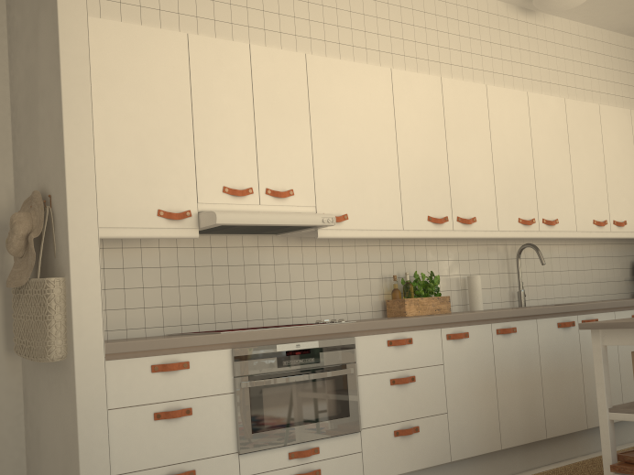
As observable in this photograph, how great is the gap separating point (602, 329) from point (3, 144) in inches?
108

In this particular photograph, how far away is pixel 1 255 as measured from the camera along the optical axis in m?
3.48

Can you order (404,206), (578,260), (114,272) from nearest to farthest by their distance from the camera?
(114,272), (404,206), (578,260)

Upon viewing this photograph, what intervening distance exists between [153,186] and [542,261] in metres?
2.81

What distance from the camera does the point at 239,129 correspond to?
391 centimetres

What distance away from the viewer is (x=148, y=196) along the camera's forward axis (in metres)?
3.57

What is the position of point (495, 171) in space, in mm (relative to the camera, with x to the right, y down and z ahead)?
(1098, -406, 5030)

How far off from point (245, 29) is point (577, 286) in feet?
10.8

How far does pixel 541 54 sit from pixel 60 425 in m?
3.94

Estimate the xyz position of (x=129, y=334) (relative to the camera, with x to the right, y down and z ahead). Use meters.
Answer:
(-0.88, 0.46, 3.79)

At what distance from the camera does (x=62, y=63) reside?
3109 millimetres

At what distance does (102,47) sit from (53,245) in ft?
3.05

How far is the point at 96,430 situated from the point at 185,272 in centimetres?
115

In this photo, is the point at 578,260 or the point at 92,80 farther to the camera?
the point at 578,260

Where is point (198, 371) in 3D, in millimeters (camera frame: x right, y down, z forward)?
(-495, 558, 3370)

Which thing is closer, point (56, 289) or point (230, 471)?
point (56, 289)

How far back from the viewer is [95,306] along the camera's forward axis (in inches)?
121

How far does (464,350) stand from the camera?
4363mm

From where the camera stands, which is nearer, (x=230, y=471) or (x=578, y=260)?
(x=230, y=471)

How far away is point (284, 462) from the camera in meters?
3.58

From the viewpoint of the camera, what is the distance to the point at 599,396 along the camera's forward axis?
3.64 meters

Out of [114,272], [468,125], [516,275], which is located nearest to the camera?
[114,272]

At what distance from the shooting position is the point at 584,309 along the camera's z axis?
16.4 ft
